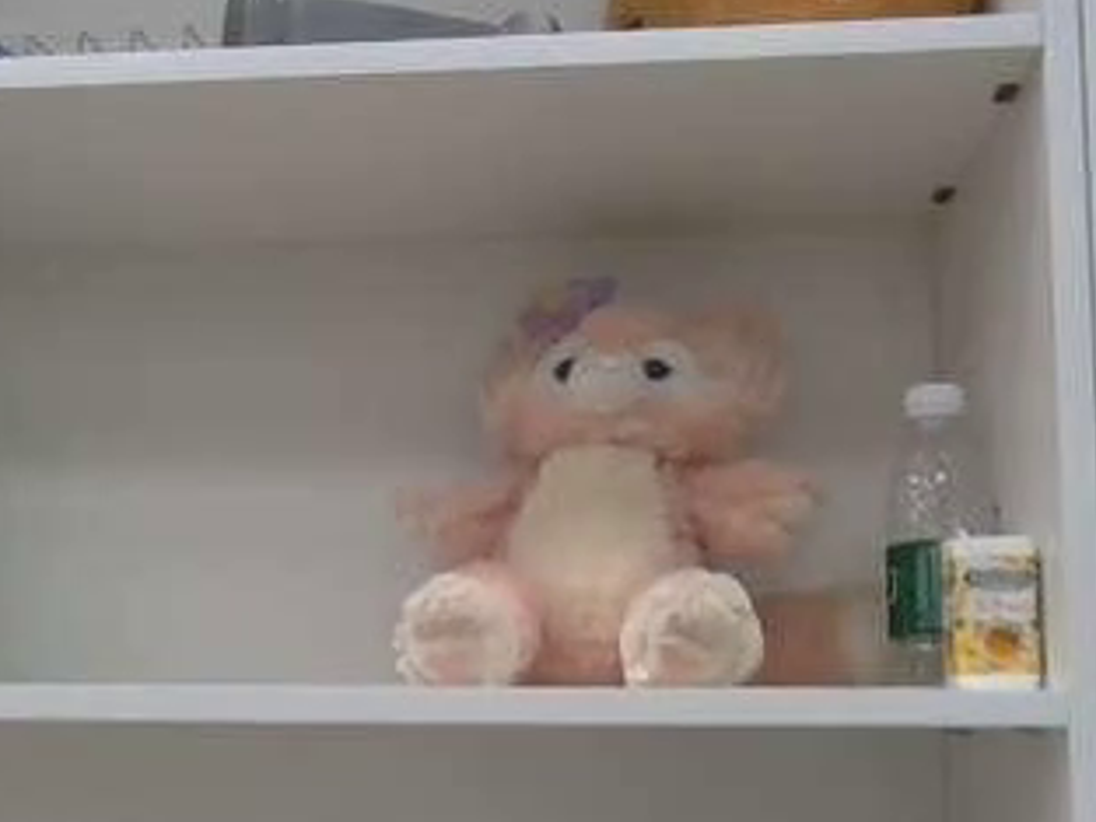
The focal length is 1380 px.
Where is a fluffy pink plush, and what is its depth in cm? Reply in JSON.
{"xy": [576, 575], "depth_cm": 78.7}
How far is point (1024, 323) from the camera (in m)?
0.737
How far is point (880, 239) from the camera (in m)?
0.935
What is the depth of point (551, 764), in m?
0.921
